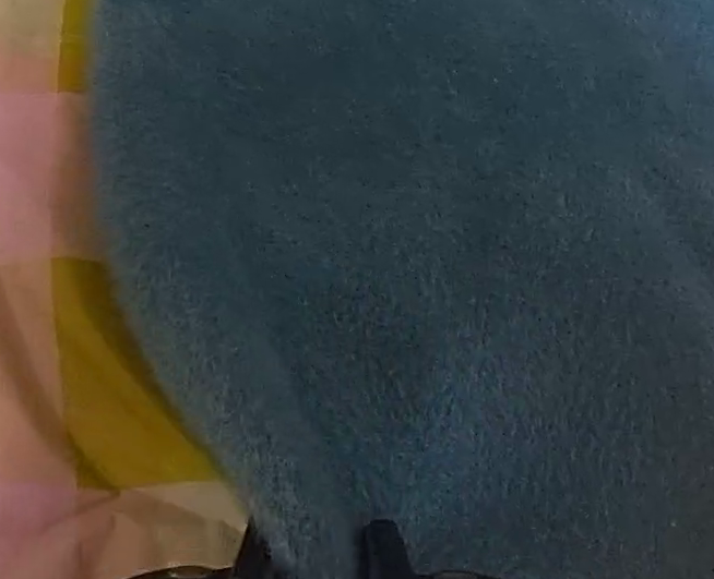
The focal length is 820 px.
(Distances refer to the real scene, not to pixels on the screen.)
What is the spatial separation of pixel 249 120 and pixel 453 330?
2.83 inches

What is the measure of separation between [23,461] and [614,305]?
139 millimetres

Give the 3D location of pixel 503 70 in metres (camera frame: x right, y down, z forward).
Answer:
(0.042, -0.063, 0.226)

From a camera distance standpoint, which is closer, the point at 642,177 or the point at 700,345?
the point at 700,345

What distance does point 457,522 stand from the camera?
6.03 inches

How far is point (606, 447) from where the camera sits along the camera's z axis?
169 mm

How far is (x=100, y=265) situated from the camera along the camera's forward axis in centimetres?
18.6

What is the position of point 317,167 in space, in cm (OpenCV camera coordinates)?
(-0.9, -2.9, 19.2)

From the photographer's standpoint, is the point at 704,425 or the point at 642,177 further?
the point at 642,177

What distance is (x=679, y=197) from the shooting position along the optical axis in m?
0.216

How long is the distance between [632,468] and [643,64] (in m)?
0.139

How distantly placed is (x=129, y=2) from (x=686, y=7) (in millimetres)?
195

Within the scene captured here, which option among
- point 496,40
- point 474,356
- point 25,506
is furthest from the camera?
point 496,40

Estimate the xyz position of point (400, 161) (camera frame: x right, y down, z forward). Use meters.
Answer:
(0.011, -0.031, 0.199)

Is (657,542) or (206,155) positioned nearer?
(657,542)

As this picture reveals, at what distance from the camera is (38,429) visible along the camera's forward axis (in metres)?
0.162

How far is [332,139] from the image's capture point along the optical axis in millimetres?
198

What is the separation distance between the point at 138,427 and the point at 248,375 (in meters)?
0.032

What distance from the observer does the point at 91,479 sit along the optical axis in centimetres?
16.0

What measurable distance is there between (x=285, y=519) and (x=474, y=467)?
45mm

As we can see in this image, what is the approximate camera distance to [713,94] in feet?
0.811

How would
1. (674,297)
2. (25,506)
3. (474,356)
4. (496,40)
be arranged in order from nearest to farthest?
(25,506) → (474,356) → (674,297) → (496,40)

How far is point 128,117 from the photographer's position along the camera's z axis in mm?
197
